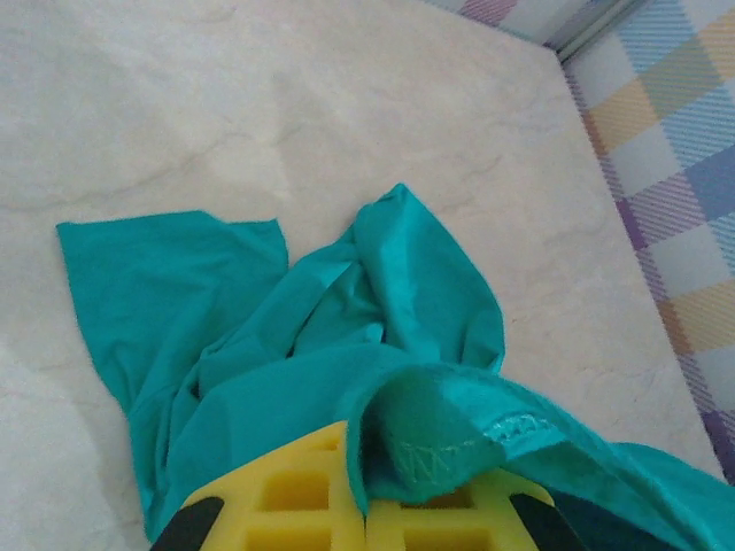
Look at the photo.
The actual distance between the point at x=590, y=162 and the table near x=230, y=103 is close to 22.0 in.
The nearer to the camera, of the t-shirt near x=459, y=441 and the table near x=230, y=103, is the t-shirt.
In terms of distance to the camera, between the point at x=590, y=162 and the point at x=427, y=467 the larger belongs to the point at x=590, y=162.
Measured in 3D, the distance from the t-shirt near x=459, y=441 to the point at x=702, y=454 is 27.1 in.
